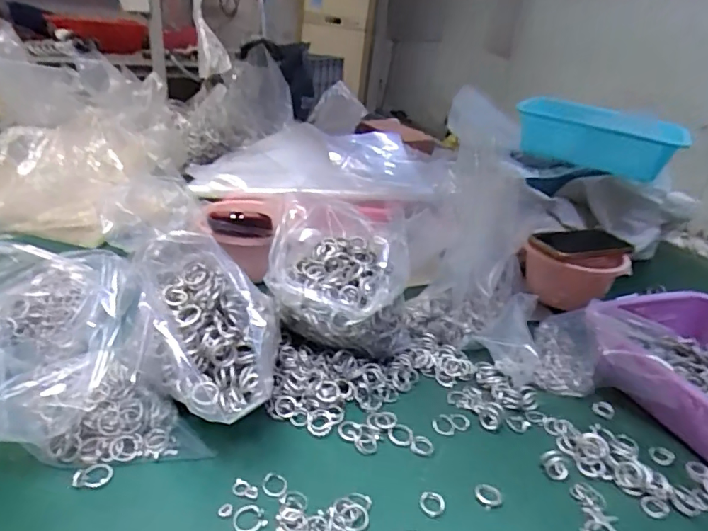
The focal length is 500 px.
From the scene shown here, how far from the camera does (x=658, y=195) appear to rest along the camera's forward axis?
75.3cm

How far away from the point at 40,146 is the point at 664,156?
3.255ft

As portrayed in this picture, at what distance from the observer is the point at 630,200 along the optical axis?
79.6 centimetres

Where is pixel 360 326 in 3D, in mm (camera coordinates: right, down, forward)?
(6, 63, 515)

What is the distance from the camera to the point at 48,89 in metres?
1.177

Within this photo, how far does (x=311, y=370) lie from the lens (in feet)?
1.770

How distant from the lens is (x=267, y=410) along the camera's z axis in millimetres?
499

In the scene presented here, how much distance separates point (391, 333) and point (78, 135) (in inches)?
27.18

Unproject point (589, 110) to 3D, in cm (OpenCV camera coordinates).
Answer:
(35.4, -23.4, 74.8)

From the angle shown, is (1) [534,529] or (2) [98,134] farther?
(2) [98,134]

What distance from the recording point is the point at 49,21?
7.481 ft

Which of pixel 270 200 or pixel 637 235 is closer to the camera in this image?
pixel 270 200

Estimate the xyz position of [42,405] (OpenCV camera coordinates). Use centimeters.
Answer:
(-27.1, 12.2, 43.4)

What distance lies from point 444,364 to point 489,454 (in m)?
0.122

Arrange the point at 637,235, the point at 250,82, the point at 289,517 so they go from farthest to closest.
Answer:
the point at 250,82, the point at 637,235, the point at 289,517

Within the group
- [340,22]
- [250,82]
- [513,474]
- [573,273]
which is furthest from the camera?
[340,22]

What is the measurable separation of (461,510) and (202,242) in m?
0.328

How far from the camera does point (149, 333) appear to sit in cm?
45.8

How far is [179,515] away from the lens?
39.2 cm

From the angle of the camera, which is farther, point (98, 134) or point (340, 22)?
point (340, 22)

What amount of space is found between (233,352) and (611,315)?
43.1 cm

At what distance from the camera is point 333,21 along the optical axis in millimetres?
2170

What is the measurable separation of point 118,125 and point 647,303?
3.192ft
